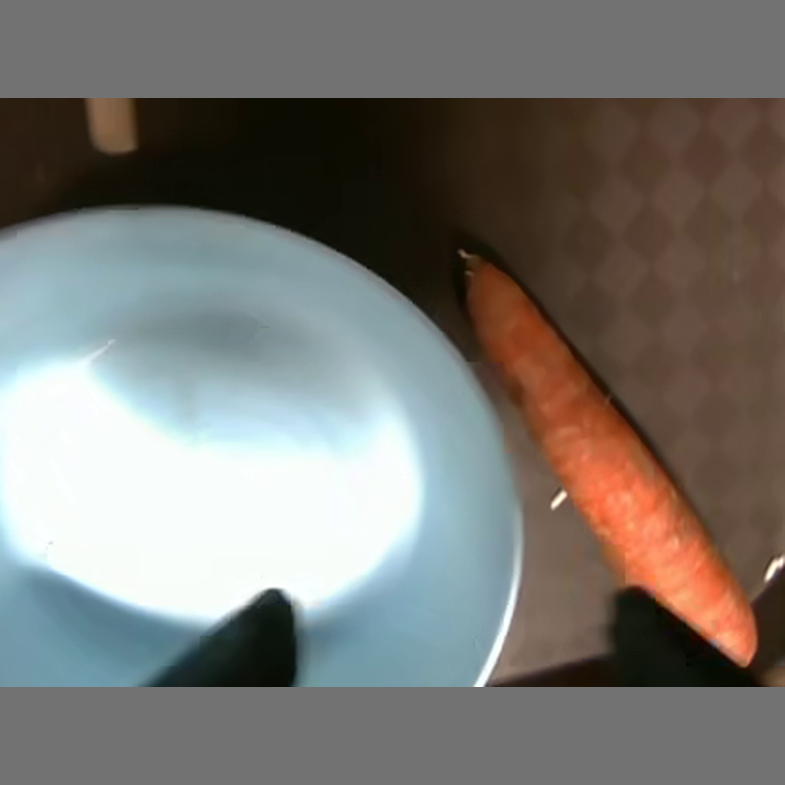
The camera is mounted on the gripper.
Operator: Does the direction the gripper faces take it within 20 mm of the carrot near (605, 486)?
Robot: no
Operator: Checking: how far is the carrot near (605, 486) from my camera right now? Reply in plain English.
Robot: The estimated depth of the carrot near (605, 486) from the camera is 148 mm.
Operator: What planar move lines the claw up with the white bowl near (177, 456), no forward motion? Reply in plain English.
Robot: Lining up the fingers on the white bowl near (177, 456) means moving them 59 mm to the left and 1 mm up.
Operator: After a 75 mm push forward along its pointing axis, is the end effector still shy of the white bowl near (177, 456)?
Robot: no
